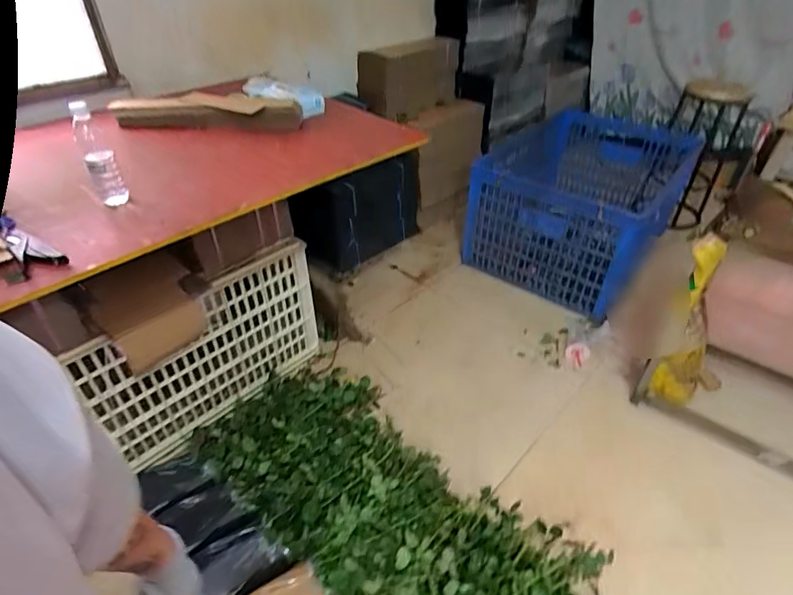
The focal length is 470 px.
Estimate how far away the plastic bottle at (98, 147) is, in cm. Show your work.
Opposite edges: (75, 100), (119, 206)
True size ≈ 25.7 cm
Apparent size = √((119 − 75)² + (206 − 100)²) = 115 px
Distance = focal length × true size / apparent size = 470 × 25.7 / 115 = 105.0 cm
